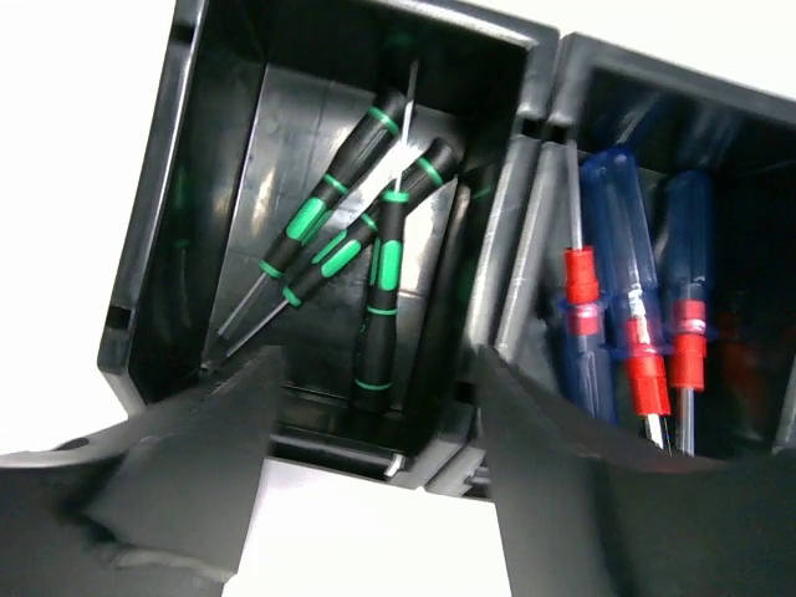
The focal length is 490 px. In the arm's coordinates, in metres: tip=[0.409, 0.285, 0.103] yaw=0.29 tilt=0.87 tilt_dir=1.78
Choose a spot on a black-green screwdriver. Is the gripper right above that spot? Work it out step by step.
Black-green screwdriver: pixel (374, 133)
Going straight down, the gripper lands at: (369, 341)
Offset right in the picture ≈ 0.002 m
Offset up in the picture ≈ 0.092 m
Picture right, in the arm's axes = (cos(yaw), sin(yaw)) = (cos(0.29), sin(0.29)) = (0.958, 0.286)
Picture up, in the arm's axes = (-sin(yaw), cos(yaw)) = (-0.286, 0.958)
Move = offset right × picture right + offset up × picture up = 0.002 × (0.958, 0.286) + 0.092 × (-0.286, 0.958) = (-0.024, 0.089) m
Target = tip + move = (0.409, 0.285) + (-0.024, 0.089) = (0.385, 0.374) m
Distance to move = √((-0.024)² + 0.089²) = 0.092 m
Lined up (within 0.02 m)? 0.092 ≥ 0.02, so no
